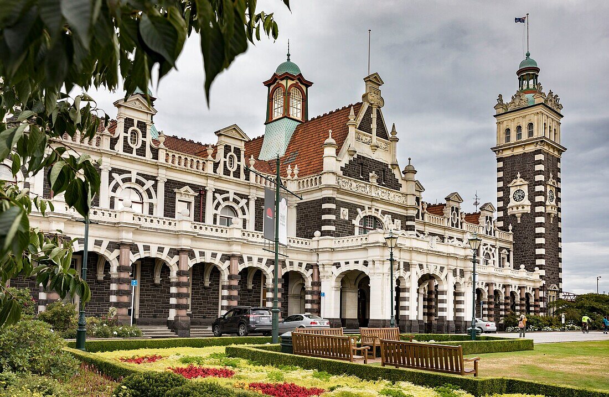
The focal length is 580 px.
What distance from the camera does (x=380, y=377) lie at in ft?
46.8

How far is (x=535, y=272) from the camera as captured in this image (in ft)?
203

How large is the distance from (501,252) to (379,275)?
32.1 metres

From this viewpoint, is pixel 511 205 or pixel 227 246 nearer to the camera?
pixel 227 246

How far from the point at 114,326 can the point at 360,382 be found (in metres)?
17.2

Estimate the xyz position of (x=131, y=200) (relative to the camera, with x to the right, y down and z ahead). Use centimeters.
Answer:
(-1026, 11, 3466)

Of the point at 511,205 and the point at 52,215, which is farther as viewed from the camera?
the point at 511,205

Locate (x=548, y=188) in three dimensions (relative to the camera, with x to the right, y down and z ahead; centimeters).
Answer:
(2743, -109, 6575)

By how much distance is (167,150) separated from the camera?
120ft

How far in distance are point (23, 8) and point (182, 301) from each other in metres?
31.3

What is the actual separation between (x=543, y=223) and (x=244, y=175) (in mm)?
38765

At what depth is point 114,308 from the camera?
29.0m

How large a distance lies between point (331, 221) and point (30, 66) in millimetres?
38632

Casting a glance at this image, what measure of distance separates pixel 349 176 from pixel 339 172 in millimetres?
1381

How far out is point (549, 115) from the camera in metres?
66.6

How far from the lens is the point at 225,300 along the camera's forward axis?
34.8m

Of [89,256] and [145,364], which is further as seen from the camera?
[89,256]

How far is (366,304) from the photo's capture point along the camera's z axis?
4491 centimetres

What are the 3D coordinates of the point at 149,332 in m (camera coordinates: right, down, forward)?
(-8.36, 7.26, 31.59)

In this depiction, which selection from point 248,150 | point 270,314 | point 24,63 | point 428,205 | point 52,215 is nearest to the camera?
point 24,63

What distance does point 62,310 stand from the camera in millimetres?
25250

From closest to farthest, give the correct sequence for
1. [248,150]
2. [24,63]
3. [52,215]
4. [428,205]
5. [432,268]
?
[24,63] → [52,215] → [432,268] → [248,150] → [428,205]

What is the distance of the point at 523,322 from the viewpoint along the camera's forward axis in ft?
154
